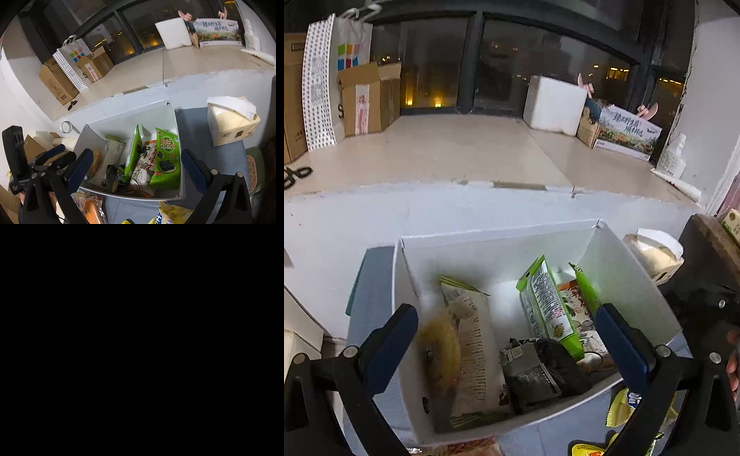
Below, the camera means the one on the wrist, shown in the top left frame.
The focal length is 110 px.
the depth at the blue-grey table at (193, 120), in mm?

289mm

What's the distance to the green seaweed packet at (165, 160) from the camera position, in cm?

20.0cm

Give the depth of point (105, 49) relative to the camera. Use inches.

28.1in

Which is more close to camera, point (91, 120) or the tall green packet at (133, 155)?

the tall green packet at (133, 155)

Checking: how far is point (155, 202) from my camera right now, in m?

0.187m

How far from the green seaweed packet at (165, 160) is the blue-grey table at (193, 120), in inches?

6.5in

